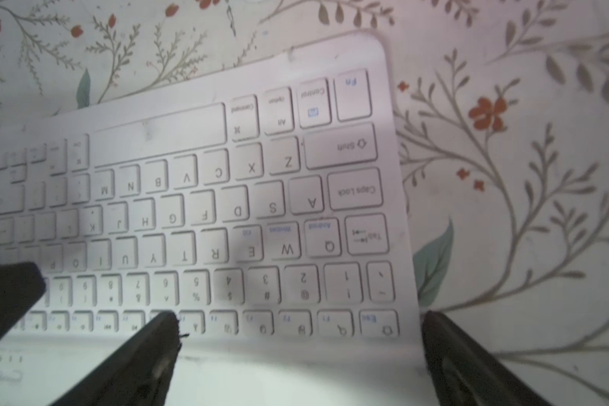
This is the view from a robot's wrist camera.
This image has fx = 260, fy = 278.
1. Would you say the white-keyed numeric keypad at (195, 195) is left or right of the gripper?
Left.
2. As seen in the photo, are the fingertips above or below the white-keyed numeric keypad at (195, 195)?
The fingertips appear below the white-keyed numeric keypad at (195, 195) in the photo.
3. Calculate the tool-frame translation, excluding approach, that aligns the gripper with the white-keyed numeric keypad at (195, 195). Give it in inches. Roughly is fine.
Left by 2 inches; up by 1 inch.
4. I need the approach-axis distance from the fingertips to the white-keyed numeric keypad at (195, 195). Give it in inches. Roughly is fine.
2 inches.
